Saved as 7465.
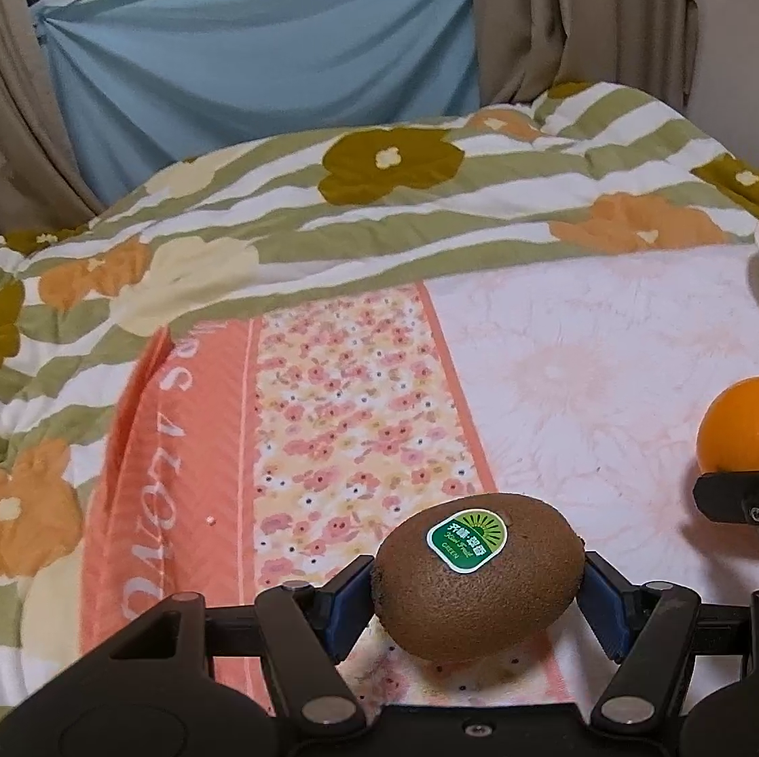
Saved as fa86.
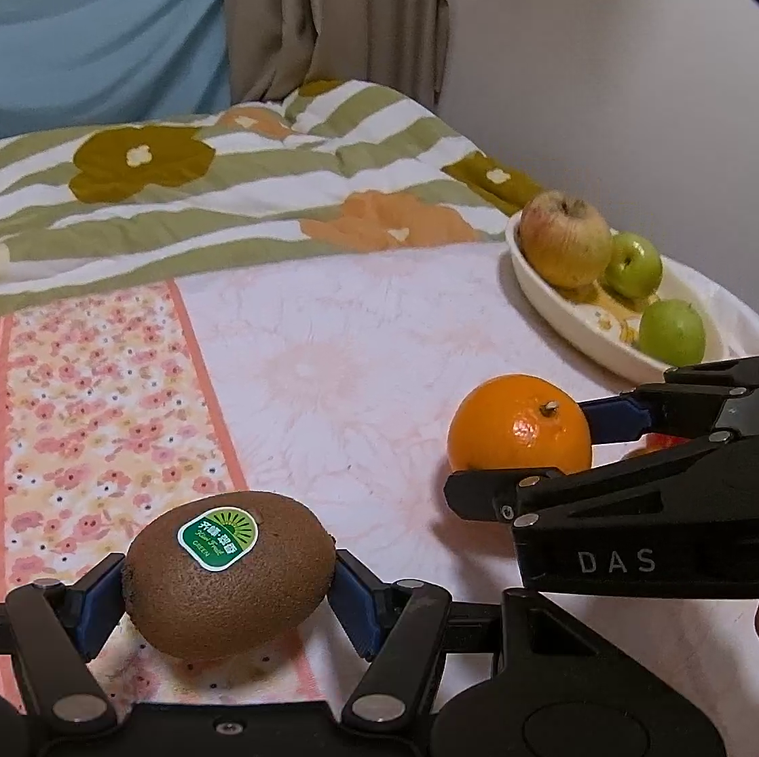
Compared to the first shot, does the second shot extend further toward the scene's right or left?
right
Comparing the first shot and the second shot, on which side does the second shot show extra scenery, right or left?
right
